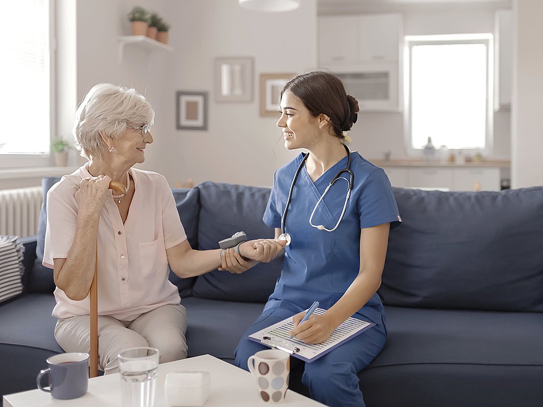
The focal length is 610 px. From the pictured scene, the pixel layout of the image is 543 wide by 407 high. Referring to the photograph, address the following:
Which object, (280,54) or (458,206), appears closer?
(458,206)

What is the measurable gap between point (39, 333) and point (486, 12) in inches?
241

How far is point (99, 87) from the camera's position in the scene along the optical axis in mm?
1821

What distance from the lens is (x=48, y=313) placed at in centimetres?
211

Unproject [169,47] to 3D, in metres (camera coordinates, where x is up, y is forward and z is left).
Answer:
(1.31, 5.10, 0.85)

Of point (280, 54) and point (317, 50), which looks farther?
point (317, 50)

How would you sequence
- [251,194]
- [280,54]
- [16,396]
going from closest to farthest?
1. [16,396]
2. [251,194]
3. [280,54]

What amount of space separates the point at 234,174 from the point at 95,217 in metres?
3.89

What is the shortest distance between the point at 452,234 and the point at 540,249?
30cm

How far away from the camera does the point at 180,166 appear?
18.5 ft

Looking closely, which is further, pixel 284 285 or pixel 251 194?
pixel 251 194

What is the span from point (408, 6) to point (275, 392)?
623 cm

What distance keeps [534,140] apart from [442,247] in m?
3.46

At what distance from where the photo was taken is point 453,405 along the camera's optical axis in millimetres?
1678

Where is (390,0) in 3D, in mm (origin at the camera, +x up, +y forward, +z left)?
(2141, 6426, -1247)

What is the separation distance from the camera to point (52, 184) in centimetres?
243

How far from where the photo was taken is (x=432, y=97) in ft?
22.9

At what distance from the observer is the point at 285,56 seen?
211 inches

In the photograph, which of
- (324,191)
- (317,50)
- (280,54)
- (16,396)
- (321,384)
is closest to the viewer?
(16,396)

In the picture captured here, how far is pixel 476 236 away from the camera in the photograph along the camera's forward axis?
216 cm

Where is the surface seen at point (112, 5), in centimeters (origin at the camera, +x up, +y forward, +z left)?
(147, 449, 117)

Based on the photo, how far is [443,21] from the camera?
22.1ft

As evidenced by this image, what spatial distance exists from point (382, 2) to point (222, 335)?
539cm
